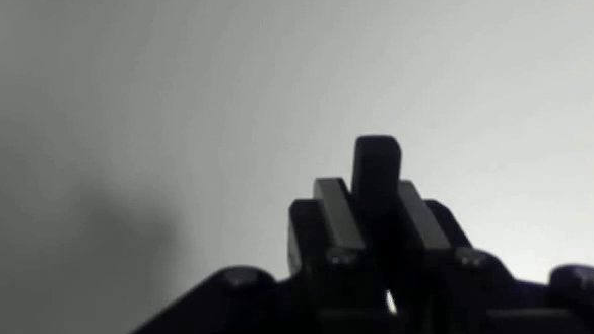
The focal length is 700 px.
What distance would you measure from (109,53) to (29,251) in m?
0.081

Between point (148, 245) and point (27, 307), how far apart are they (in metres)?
0.048

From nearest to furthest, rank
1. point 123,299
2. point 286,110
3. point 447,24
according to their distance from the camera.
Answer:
point 123,299, point 286,110, point 447,24

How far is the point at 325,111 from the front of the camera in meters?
0.277

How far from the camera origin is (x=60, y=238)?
24.7 centimetres

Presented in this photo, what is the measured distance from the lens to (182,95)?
0.267 metres

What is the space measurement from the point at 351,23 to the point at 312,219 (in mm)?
156

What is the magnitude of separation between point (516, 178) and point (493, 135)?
0.75 inches

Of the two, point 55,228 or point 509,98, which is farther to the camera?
point 509,98

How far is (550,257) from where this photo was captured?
0.923ft

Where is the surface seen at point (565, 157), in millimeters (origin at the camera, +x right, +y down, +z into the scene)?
(107, -4, 291)

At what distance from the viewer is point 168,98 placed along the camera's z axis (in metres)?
0.266

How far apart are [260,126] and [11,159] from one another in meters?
0.095

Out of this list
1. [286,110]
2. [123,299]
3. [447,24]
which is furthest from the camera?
[447,24]

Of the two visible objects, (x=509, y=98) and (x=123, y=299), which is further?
(x=509, y=98)

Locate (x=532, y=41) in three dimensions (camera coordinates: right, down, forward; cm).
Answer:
(9.8, -5.3, 30.0)

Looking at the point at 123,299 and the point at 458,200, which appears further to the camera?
the point at 458,200

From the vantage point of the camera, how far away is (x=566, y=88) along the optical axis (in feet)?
0.977

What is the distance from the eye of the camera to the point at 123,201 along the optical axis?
0.254m

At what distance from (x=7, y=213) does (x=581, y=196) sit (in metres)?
0.222

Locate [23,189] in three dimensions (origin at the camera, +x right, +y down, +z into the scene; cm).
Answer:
(-10.1, 0.8, 24.9)

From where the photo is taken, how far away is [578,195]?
28.9 centimetres

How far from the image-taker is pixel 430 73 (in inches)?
11.35
